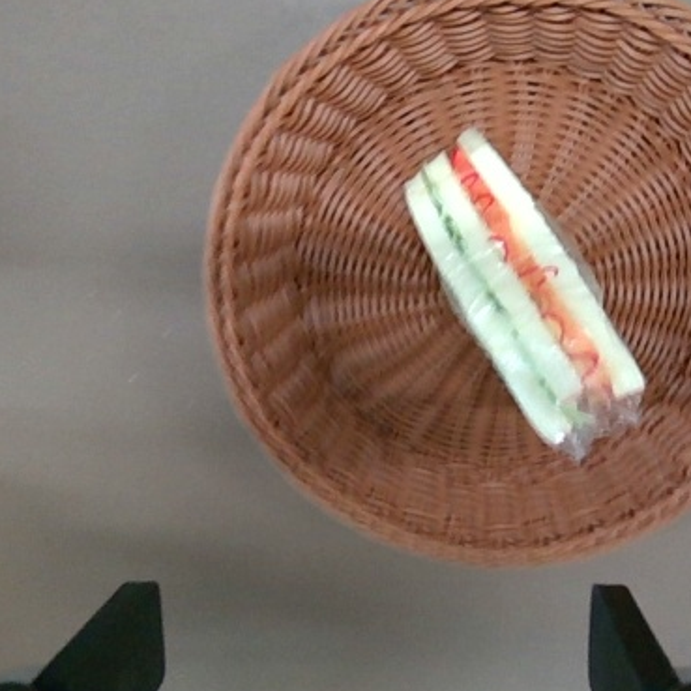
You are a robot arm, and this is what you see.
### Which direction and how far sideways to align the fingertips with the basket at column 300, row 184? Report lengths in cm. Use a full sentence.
The horizontal offset in the image from the tool tip to the basket at column 300, row 184 is 5.4 centimetres left.

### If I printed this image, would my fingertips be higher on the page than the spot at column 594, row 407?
No.

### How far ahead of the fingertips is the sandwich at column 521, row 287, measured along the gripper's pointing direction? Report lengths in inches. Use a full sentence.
Only counting the approach direction, the sandwich at column 521, row 287 is forward of the fingertip plane by 5.9 inches.

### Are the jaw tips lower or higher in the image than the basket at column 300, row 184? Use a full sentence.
In the image, the jaw tips appear lower than the basket at column 300, row 184.

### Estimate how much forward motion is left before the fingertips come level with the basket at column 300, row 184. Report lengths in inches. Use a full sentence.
Along where the gripper points, the separation between its tips and the basket at column 300, row 184 is 8.7 inches.

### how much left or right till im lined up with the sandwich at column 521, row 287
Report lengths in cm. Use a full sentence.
Taken left-right from the claw, the sandwich at column 521, row 287 is located 4.9 centimetres right.

